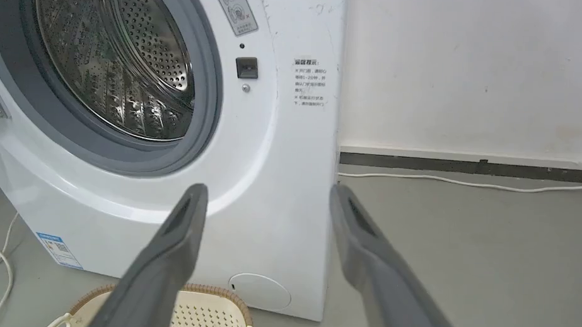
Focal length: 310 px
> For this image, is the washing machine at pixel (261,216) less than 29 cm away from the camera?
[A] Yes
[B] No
[B]
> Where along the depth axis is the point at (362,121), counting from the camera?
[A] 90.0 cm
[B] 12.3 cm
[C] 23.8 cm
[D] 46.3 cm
[A]
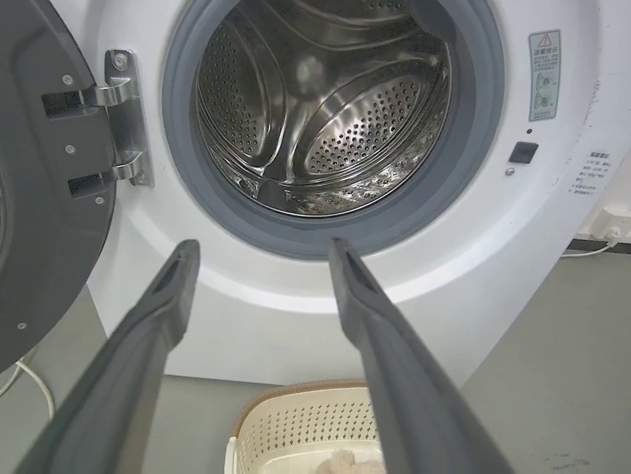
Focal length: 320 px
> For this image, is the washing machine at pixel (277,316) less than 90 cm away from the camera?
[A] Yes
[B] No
[A]
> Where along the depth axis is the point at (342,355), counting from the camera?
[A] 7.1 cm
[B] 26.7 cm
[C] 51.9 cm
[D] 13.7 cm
[C]
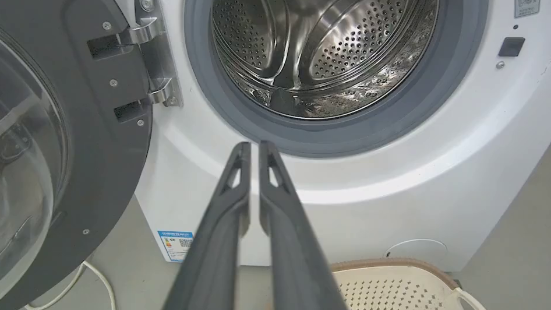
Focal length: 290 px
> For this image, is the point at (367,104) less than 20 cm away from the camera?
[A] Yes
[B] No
[B]
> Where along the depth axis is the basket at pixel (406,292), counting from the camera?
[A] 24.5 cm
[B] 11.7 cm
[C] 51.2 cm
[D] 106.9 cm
[C]
